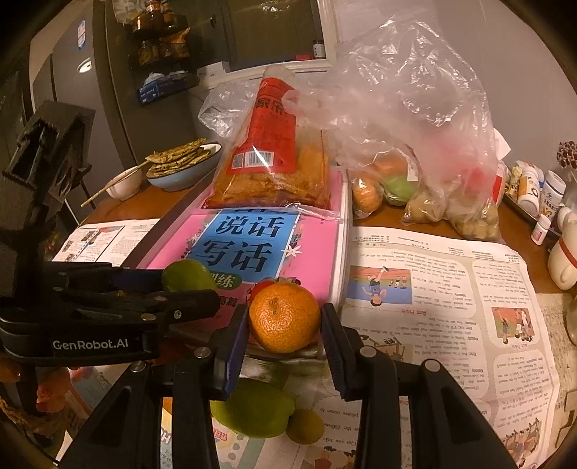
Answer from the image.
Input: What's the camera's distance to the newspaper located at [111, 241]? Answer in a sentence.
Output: From the lens, the newspaper located at [111, 241] is about 31.0 cm away.
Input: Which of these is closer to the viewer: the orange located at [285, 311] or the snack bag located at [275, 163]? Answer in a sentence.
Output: Comparing the orange located at [285, 311] with the snack bag located at [275, 163], the nearer to the camera is the orange.
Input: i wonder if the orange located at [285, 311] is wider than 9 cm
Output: nope
